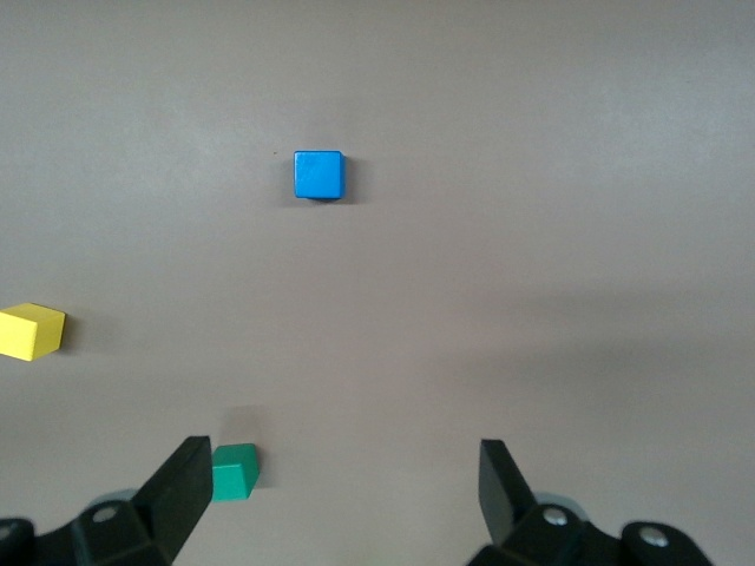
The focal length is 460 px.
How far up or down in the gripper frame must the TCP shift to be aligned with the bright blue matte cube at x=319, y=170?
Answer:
14 centimetres up
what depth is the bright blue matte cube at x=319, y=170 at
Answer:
48 centimetres
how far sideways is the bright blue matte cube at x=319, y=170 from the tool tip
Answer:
5 centimetres left
